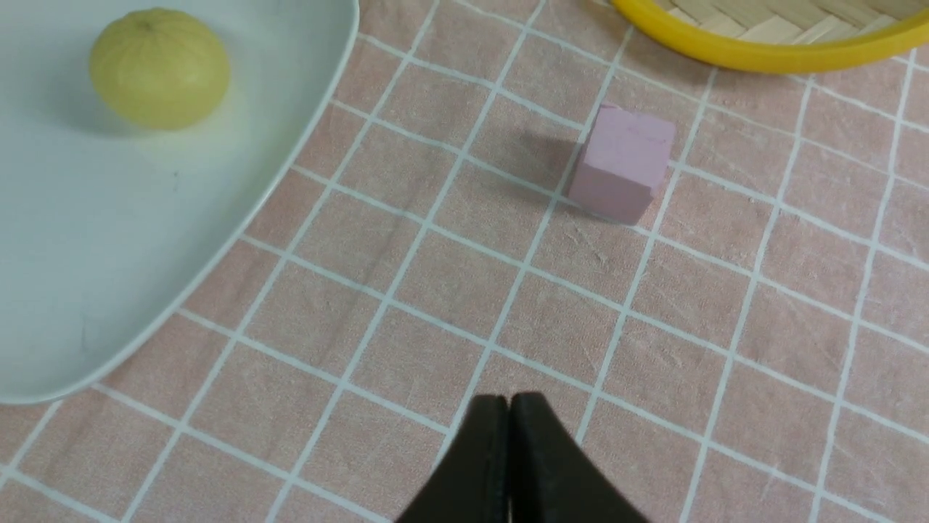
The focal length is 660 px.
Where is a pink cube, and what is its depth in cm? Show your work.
Location: (620, 168)
Opposite edges: (604, 217), (640, 114)
Apparent size = √((640 - 604)² + (217 - 114)²) = 109 px
True size ≈ 4.8 cm
Depth = focal length × true size / apparent size = 660 × 4.8 / 109 = 29.1 cm
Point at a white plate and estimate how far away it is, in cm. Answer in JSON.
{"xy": [131, 204], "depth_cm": 28.7}
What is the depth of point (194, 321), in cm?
27.5
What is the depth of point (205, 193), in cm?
29.2
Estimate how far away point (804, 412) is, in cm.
27.8
